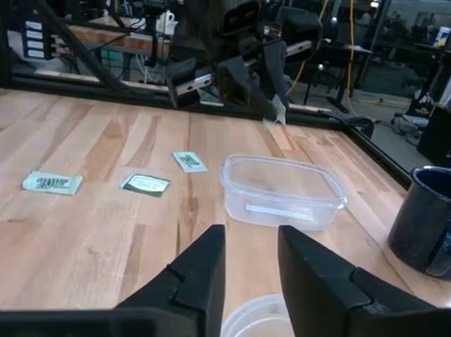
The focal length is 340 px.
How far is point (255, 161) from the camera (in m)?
0.493
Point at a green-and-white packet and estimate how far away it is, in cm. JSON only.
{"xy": [43, 182], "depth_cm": 39.6}
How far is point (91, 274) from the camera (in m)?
0.285
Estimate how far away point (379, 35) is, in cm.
402.2
